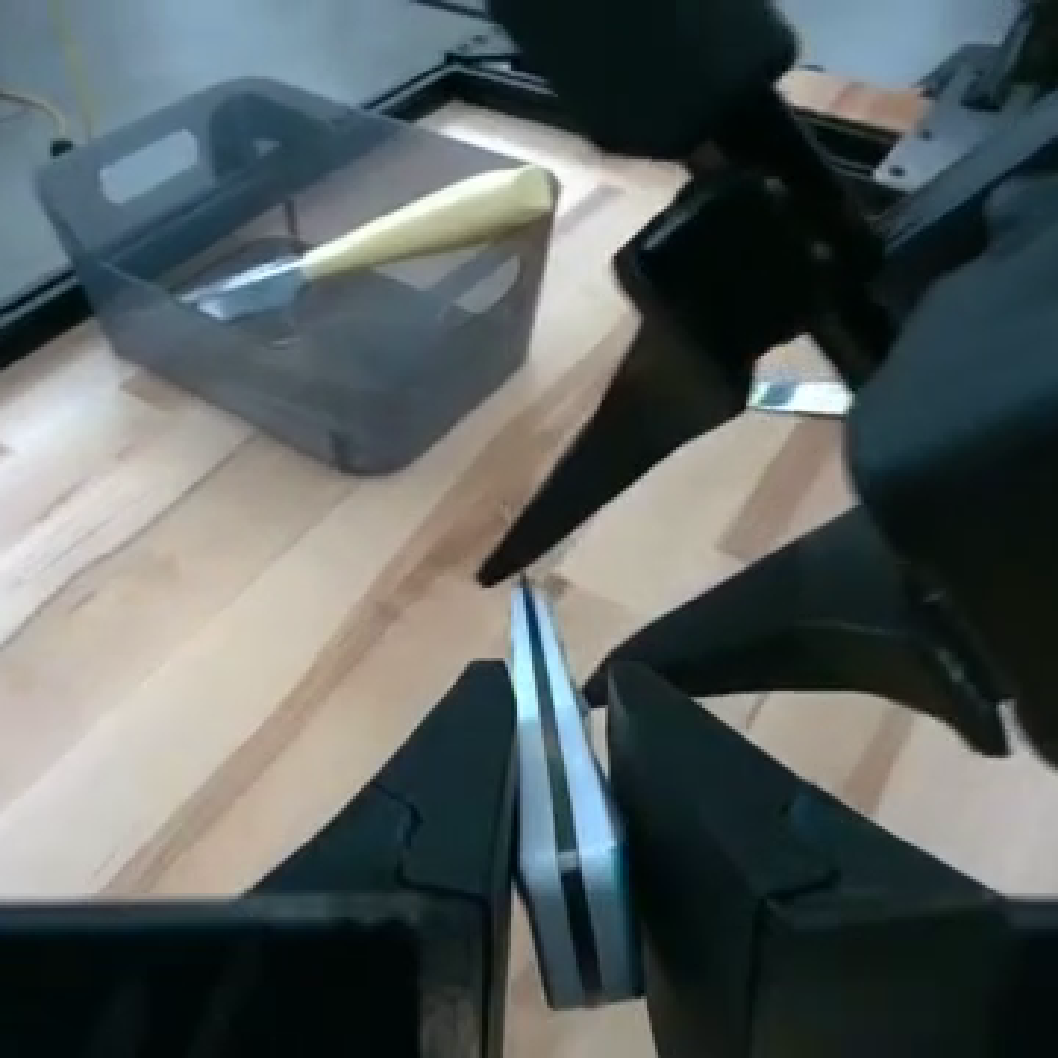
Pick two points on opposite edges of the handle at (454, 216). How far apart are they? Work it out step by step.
Real size ≈ 11.1 cm
Edge pixels: (300, 268), (553, 184)
Apparent size = √((553 - 300)² + (268 - 184)²) = 267 px
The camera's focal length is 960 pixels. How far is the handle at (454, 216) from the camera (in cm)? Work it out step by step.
Distance from the camera = focal length × real size / apparent size = 960 × 11.1 / 267 = 39.9 cm
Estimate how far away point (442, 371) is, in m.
0.380
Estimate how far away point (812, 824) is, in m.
0.067
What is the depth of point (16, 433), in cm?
40.6
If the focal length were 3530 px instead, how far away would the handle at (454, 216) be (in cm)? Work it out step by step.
Distance from the camera = focal length × real size / apparent size = 3530 × 11.1 / 267 = 146.8 cm
